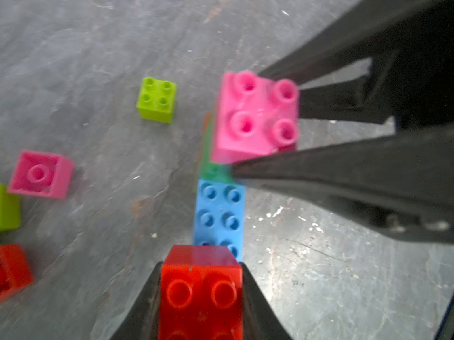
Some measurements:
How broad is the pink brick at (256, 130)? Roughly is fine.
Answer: 0.03 metres
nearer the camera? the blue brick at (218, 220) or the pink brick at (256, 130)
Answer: the pink brick
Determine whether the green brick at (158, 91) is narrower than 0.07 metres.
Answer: yes
